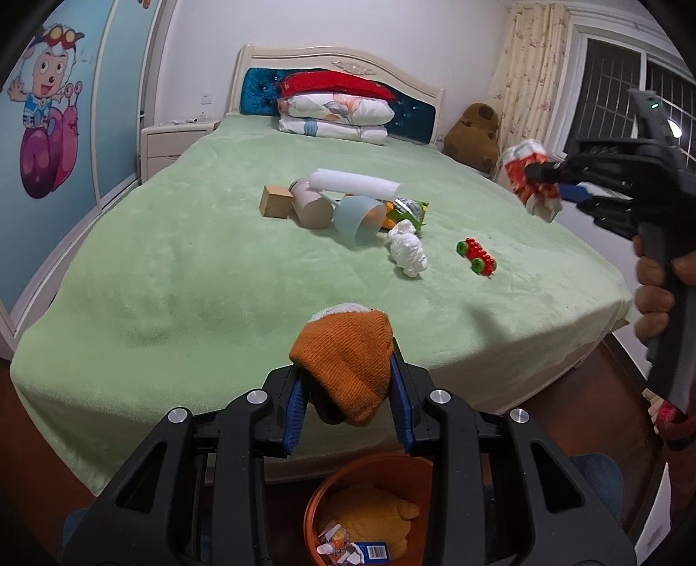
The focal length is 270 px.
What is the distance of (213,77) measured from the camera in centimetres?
133.8

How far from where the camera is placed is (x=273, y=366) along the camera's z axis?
0.184m

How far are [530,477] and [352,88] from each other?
5.570 feet

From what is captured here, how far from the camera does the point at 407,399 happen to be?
0.079 metres

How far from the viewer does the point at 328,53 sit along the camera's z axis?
1.469 meters

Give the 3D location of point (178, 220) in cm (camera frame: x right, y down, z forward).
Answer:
(-21.6, -7.9, 27.8)

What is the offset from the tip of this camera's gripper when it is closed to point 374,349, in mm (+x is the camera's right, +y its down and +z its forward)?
(9, -10, -34)

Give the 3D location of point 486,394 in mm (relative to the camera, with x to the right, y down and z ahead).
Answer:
(189, 155, 317)

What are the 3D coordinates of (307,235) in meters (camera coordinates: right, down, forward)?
(-0.051, -0.056, 0.309)

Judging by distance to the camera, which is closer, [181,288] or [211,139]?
[181,288]

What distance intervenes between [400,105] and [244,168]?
190.6 cm

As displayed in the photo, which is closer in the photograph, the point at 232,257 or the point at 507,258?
the point at 232,257

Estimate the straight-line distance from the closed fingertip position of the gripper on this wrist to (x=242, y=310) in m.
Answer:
0.119

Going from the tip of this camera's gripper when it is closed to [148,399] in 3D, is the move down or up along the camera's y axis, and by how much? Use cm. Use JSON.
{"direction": "down", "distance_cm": 5.1}

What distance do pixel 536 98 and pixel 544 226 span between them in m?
1.634

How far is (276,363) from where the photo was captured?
0.186 m

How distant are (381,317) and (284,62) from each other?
2145 mm

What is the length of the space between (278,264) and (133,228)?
0.205 metres

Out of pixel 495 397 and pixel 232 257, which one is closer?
pixel 232 257

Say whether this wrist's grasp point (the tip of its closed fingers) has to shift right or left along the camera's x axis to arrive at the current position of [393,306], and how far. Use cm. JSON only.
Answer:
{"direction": "right", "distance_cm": 4.0}

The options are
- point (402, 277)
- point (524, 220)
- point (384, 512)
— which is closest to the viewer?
point (402, 277)

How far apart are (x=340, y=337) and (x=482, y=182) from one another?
4.917 feet

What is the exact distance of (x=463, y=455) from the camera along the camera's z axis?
5.2 cm

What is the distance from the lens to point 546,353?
0.318m

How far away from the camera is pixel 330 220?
33.4cm

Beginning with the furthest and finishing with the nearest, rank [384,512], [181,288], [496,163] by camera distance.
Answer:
[496,163]
[384,512]
[181,288]

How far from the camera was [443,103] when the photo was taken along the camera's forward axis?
194.2 cm
